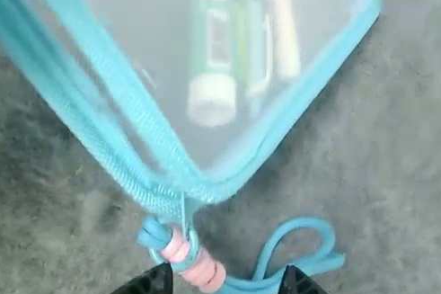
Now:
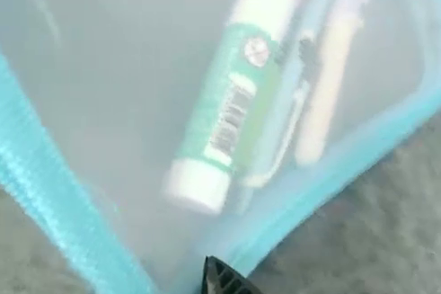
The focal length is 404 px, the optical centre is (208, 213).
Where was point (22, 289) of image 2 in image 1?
[98, 286]
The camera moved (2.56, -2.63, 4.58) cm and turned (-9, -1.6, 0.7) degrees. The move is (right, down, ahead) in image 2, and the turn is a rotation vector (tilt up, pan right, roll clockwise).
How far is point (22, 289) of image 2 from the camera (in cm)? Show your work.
Same point in image 1: (98, 286)
Lens distortion: small
With the camera's turn undone = (98, 286) rotated by (9, 1.6, -0.7) degrees = (112, 223)
Parallax in x = 112 - 22 = 90 px
Pixels from centre = 112 - 208 = -96 px
Depth = (focal length · move right - pixels from centre · move ahead) / parallax = (404 · 2.56 - (-96) · 4.58) / 90 = (1034.24 - (-439.68)) / 90 = 1473.92 / 90 = 16.4 cm
